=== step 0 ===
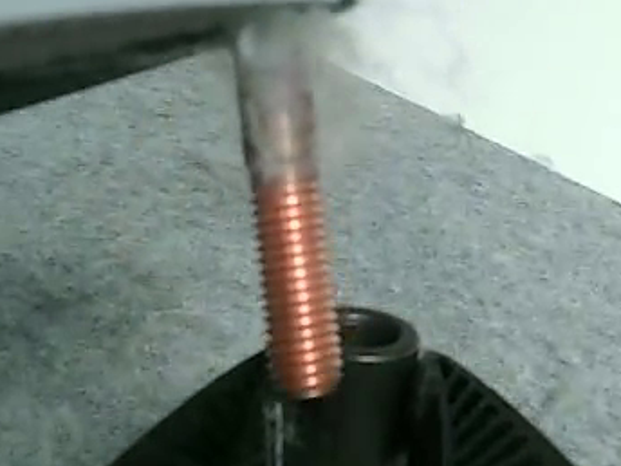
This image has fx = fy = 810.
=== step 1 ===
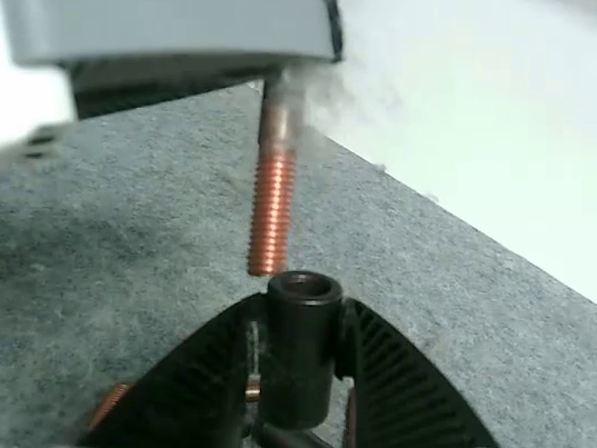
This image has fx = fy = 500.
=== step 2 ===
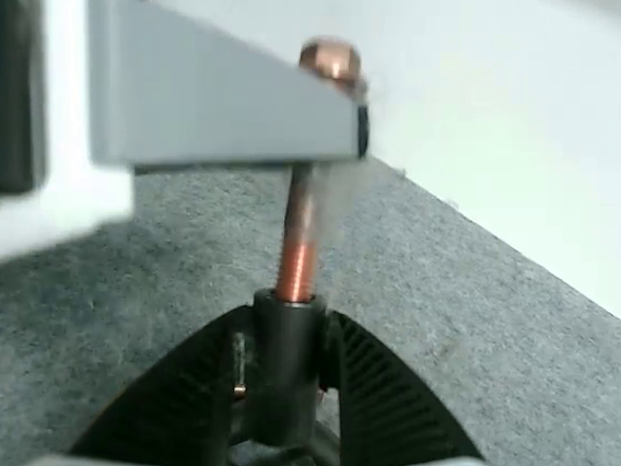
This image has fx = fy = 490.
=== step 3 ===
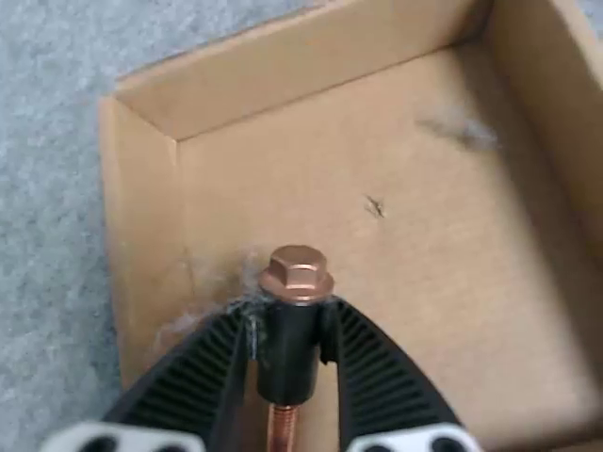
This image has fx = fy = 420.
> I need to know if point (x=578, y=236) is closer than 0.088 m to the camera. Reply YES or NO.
NO.
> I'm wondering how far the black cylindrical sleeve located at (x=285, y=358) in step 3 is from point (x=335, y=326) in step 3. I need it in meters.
0.019
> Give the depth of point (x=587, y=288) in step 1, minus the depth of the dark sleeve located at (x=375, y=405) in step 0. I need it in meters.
0.312
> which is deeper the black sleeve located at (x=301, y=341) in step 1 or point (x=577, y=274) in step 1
point (x=577, y=274) in step 1
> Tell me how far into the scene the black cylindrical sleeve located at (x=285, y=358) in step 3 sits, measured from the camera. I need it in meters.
0.119
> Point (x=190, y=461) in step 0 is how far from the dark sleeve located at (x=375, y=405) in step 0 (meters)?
0.031
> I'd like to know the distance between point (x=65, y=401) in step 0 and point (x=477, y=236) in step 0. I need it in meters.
0.216
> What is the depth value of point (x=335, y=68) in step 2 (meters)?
0.120
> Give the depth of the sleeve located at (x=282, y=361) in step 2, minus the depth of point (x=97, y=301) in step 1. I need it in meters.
-0.153
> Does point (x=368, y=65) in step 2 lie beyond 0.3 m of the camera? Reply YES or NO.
YES.
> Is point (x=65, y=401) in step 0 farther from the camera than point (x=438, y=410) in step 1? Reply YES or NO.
YES.
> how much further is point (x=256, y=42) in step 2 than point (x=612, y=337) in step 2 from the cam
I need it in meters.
0.197
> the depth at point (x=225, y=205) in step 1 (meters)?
0.380
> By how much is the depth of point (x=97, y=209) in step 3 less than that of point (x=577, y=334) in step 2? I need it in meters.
0.181
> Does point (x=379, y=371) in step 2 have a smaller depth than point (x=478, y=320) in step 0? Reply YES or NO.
YES.
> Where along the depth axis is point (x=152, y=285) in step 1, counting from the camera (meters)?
0.293
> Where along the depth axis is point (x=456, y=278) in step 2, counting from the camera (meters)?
0.393
